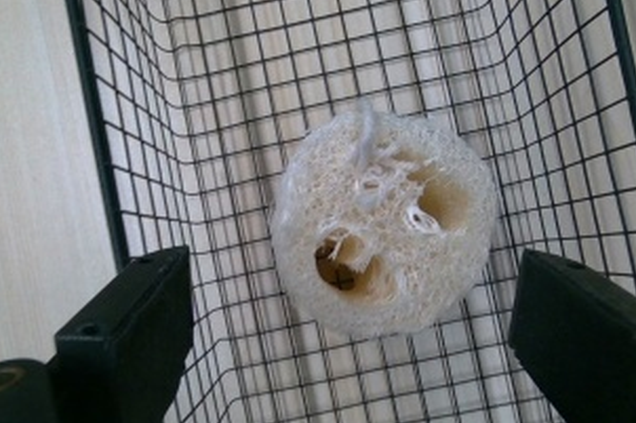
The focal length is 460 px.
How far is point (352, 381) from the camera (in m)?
0.201
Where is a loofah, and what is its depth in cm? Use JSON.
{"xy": [384, 226], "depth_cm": 12.0}
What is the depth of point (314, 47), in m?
0.202
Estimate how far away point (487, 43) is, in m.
0.199
